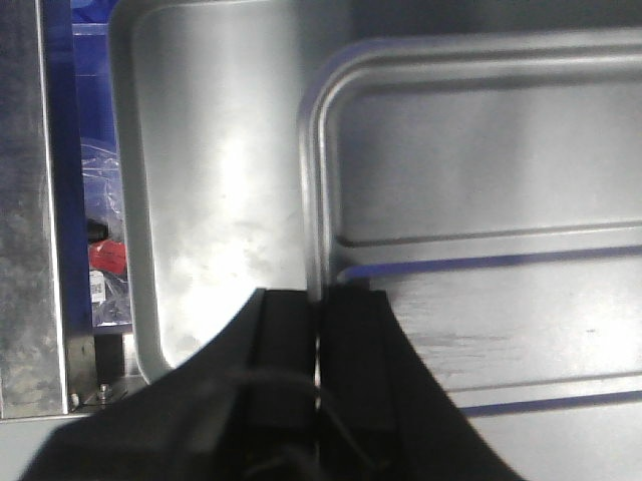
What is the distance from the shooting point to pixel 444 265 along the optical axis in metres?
0.134

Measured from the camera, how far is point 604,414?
0.142 meters

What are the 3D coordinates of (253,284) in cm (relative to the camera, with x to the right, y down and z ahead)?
(-3.1, 3.6, 27.4)

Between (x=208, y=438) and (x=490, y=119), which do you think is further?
(x=490, y=119)

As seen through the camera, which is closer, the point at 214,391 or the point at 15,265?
the point at 214,391

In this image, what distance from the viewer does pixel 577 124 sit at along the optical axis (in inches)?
5.09

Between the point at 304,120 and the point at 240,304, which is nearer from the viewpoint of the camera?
the point at 304,120

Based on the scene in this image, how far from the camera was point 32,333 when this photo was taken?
9.88 inches

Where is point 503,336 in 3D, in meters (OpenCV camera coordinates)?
(0.054, 0.033, 0.138)

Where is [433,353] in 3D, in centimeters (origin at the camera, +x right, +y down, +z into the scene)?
(3.5, 3.8, 13.8)

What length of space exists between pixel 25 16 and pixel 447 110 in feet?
0.775

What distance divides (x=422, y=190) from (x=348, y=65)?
0.123 feet

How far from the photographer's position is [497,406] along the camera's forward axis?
0.141m

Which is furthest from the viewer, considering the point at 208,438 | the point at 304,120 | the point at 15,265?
the point at 15,265

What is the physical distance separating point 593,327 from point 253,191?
0.184m

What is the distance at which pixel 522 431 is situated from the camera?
141 millimetres

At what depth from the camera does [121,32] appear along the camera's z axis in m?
0.258

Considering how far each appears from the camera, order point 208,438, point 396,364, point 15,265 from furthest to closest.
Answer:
point 15,265, point 396,364, point 208,438

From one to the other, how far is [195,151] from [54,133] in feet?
0.238

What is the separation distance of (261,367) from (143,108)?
218 mm

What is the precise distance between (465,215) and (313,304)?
4.9 centimetres

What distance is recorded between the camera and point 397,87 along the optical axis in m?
0.122

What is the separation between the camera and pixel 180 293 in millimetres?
267
